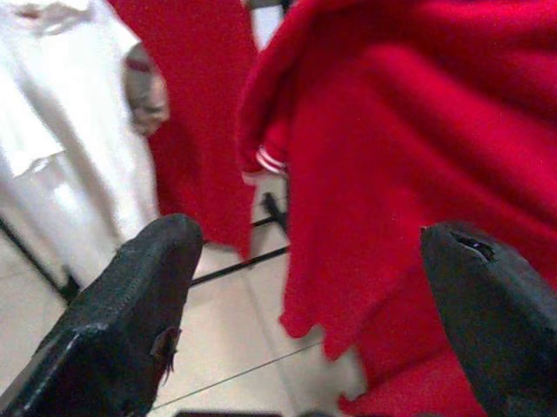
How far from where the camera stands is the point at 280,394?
834 millimetres

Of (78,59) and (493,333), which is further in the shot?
(78,59)

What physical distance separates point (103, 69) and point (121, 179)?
8.99 inches

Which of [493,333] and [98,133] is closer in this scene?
[493,333]

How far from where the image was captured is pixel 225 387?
852mm

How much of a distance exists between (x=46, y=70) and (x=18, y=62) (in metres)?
0.06

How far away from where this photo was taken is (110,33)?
0.57 meters

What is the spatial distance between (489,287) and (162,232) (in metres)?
0.07

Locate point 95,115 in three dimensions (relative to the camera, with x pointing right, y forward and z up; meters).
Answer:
(-0.347, 0.654, 0.174)

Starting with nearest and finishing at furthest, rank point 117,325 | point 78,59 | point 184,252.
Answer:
point 117,325 < point 184,252 < point 78,59

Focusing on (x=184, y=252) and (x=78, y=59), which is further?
(x=78, y=59)

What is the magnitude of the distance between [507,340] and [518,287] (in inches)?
0.41

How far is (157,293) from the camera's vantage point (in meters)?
0.07

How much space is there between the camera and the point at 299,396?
0.83m

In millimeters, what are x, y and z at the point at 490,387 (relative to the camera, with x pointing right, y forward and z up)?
(43, 73, -37)

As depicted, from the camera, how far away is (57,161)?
658 mm

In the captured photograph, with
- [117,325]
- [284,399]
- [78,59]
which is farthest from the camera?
[284,399]

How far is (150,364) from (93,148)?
2.377 ft

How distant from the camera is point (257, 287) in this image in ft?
3.40

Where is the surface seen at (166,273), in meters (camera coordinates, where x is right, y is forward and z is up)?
(-0.024, 0.073, -0.014)

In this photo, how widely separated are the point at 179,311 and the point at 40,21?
71.7 cm

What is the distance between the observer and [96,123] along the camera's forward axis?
0.67 meters

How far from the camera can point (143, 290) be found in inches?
2.58
